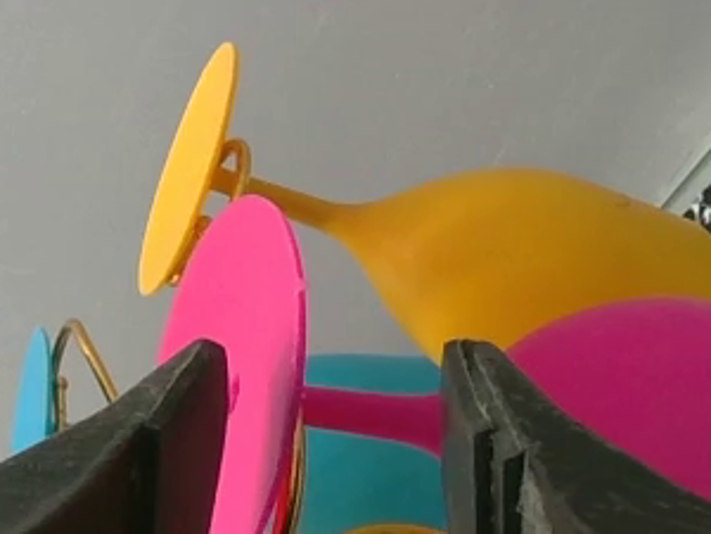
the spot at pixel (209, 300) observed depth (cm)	18.5
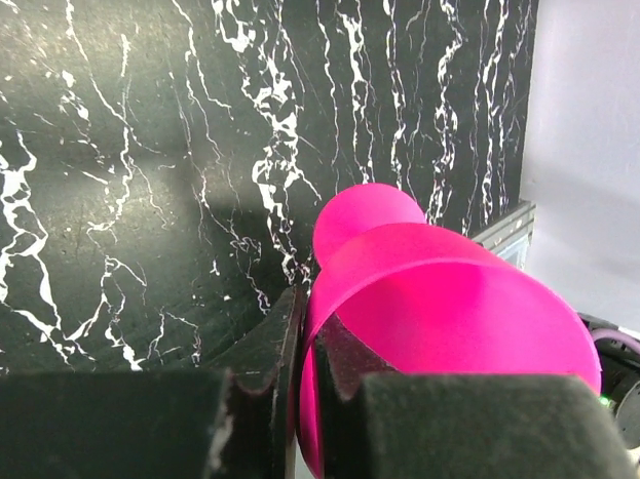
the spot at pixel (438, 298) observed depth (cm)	16.0
